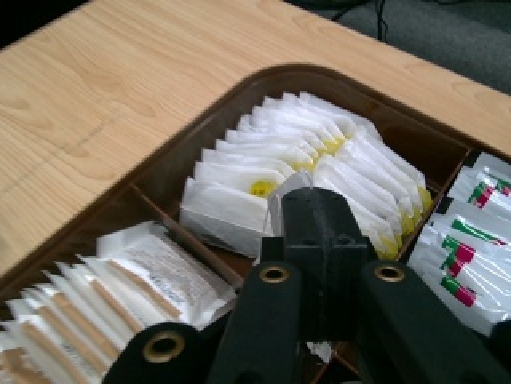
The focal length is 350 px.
In the real world, the longest dimension of the white packet @ column 173, row 277 is about 6.1 centimetres.
Along the camera's viewing axis, the white packet @ column 173, row 277 is 16.4 centimetres out.
